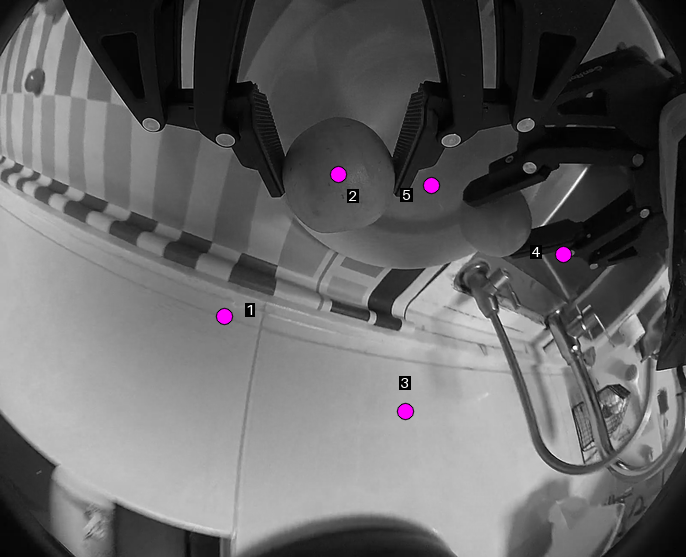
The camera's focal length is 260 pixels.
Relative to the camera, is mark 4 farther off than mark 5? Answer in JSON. {"result": true}
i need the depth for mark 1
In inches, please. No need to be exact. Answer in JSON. {"result_in": 9}
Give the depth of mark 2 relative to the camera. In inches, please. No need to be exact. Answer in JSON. {"result_in": 4}
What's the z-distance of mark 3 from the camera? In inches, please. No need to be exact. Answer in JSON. {"result_in": 9}
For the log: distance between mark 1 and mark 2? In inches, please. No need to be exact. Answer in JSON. {"result_in": 7}
